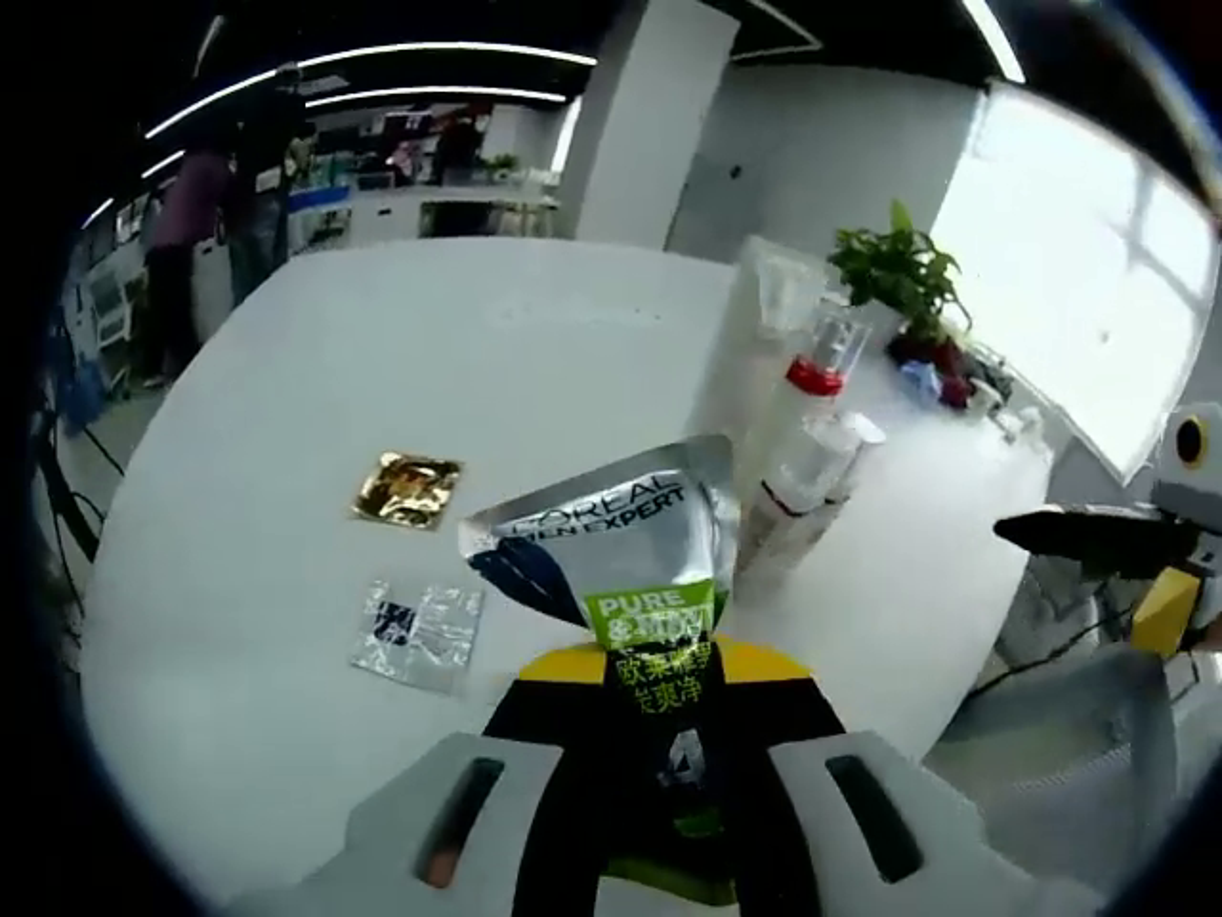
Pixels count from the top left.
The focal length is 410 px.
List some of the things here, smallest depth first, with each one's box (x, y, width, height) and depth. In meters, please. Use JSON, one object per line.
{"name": "clear plastic packet", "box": [351, 581, 132, 112], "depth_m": 0.167}
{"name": "clear bottle", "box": [735, 309, 134, 195], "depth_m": 0.204}
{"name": "gold foil packet", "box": [353, 451, 109, 78], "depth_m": 0.235}
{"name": "green potted plant", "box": [829, 201, 141, 172], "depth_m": 0.725}

